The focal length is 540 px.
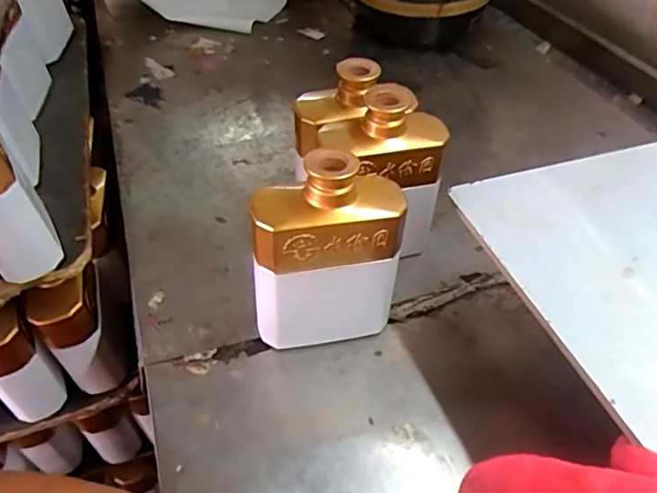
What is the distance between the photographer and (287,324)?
0.443 m

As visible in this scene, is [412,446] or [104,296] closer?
[412,446]

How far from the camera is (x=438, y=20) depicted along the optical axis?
782 millimetres

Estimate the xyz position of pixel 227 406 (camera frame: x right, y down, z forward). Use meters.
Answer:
(-0.078, 0.124, 0.419)

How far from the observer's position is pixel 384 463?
0.388 m

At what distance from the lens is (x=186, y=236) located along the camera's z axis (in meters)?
0.558

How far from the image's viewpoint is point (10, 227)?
449 mm

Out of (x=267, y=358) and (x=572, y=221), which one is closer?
(x=572, y=221)

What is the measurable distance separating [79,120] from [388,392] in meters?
0.501

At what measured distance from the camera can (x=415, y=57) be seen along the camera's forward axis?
0.790 metres

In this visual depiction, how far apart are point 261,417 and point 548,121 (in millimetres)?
558

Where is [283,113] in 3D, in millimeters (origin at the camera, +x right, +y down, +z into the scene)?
(-58, -171, 701)

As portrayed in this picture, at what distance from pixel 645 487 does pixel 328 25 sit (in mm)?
792

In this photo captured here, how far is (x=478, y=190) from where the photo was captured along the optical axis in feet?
1.379

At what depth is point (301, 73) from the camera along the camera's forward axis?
31.35 inches

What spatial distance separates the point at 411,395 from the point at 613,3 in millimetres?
658

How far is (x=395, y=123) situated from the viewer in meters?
0.439

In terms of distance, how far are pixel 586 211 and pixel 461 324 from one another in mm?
146

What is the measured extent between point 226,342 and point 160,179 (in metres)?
0.244

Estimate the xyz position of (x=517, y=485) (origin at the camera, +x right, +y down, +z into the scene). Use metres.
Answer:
(0.102, 0.128, 0.292)

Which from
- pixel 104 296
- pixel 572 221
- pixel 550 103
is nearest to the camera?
pixel 572 221

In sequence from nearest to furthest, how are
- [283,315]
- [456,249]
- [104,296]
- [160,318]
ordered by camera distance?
[283,315], [160,318], [456,249], [104,296]

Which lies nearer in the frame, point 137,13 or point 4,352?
point 4,352
